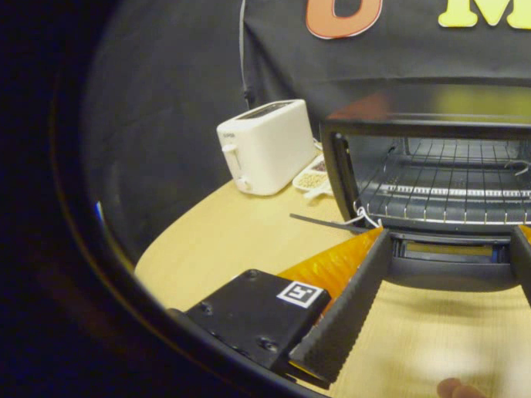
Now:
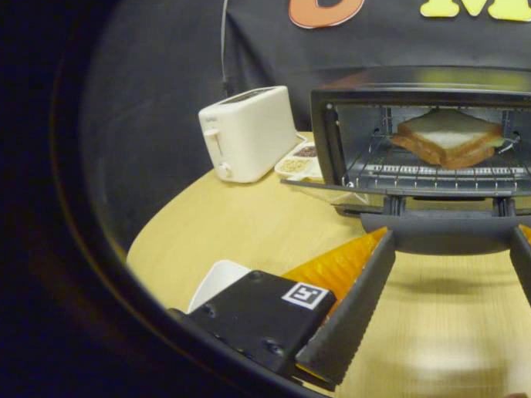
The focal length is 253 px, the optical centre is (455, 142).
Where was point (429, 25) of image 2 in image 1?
[448, 35]
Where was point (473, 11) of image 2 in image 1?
[492, 20]
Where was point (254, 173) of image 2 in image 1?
[272, 186]
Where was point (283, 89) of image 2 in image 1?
[301, 103]
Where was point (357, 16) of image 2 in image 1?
[375, 26]
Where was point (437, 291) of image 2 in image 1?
[442, 313]
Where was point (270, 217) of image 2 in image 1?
[287, 233]
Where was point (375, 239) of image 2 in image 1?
moved
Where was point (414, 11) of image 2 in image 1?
[432, 21]
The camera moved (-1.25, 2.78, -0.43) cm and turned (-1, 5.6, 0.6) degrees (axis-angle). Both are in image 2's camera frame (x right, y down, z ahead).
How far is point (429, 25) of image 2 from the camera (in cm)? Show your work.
In image 1: (448, 35)
Lens distortion: too large to triangulate
Depth by eye ≈ 64.6 cm
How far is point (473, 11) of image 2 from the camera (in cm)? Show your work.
In image 1: (492, 20)
Lens distortion: too large to triangulate
Depth by eye ≈ 64.3 cm
